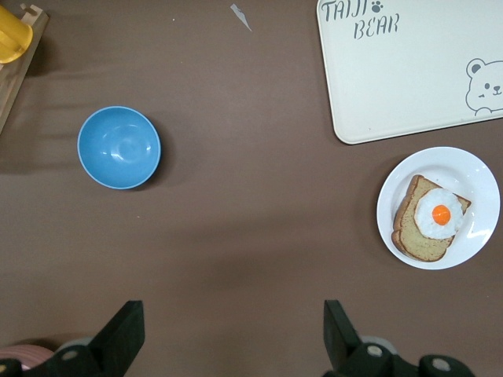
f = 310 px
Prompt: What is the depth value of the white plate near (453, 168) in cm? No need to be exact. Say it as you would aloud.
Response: Fifty-four centimetres.

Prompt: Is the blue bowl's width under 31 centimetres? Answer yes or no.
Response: Yes.

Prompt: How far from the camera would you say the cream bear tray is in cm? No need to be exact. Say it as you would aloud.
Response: Fifty-four centimetres.

